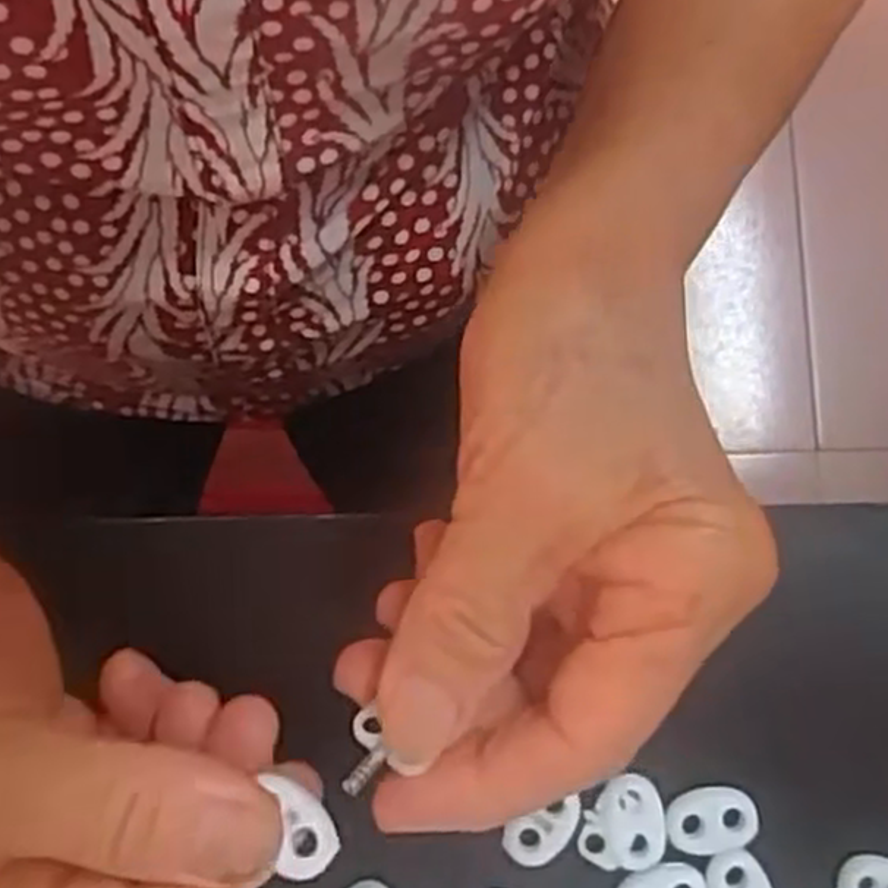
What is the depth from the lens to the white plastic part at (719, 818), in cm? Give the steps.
Edge pixels: (666, 822), (759, 822)
Real span parallel to the image plane ≈ 2.3 cm
Span in pixels = 759 − 666 = 93 px
Focal length ≈ 1100 px
Depth = focal length × real span / span in pixels = 1100 × 2.3 / 93 = 27.2 cm
